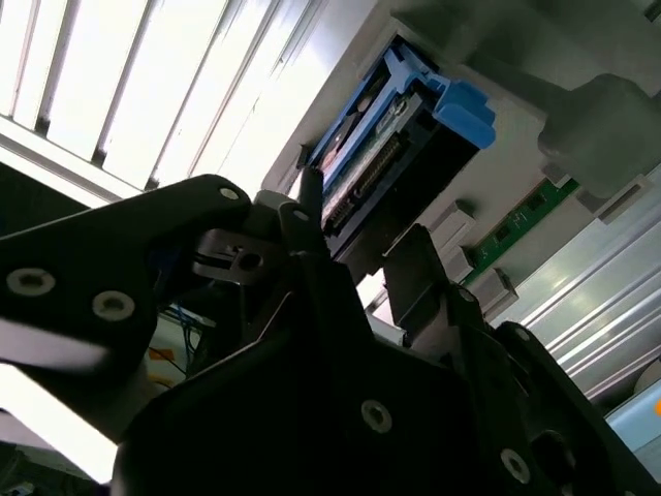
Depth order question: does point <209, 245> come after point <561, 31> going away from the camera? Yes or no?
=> No.
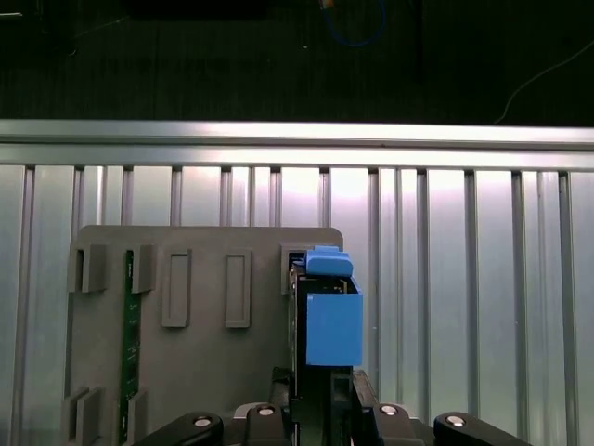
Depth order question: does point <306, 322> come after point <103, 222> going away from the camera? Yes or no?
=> No.
